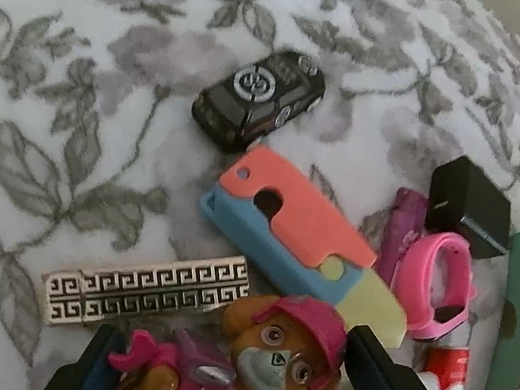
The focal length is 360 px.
Operator: If a finger tracing straight across the picture must touch the silver patterned bar before the black toy car, does it start from the left or right?
Robot: Left
Operator: Would a hand coming straight in from the left edge of the frame pass the silver patterned bar's horizontal position before reaching the black toy car's?
Robot: Yes
Operator: If the photo is trimmed a little at a time from the top, which of the black toy car or the silver patterned bar gets cut off first?
Robot: The black toy car
